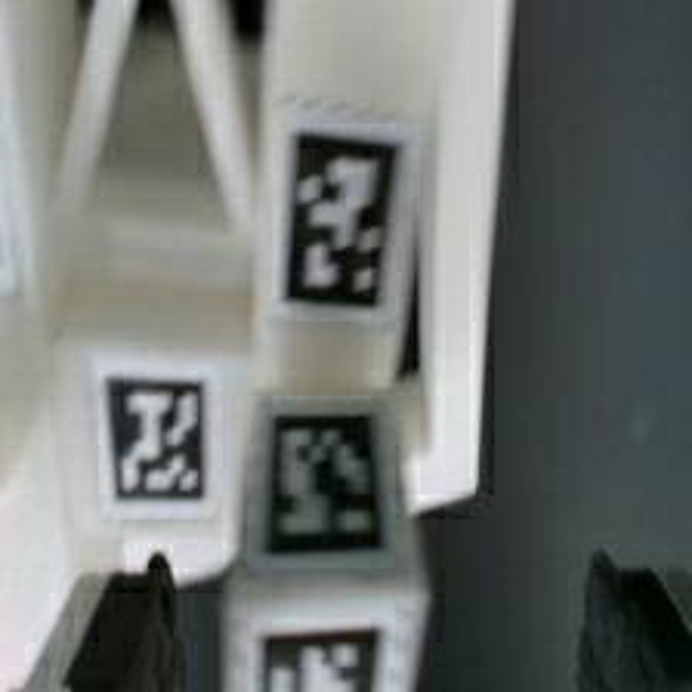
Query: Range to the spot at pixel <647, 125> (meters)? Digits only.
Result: 0.202
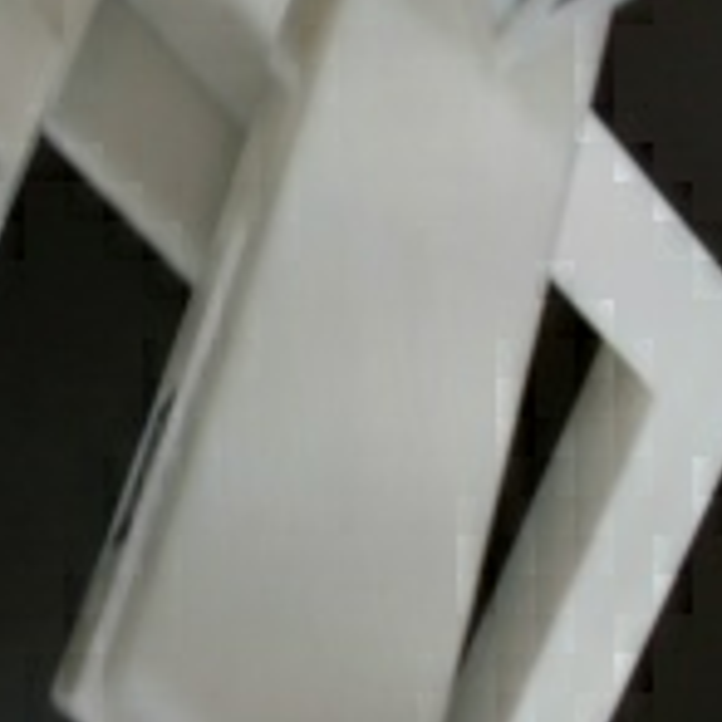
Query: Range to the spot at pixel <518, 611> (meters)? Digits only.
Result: 0.200
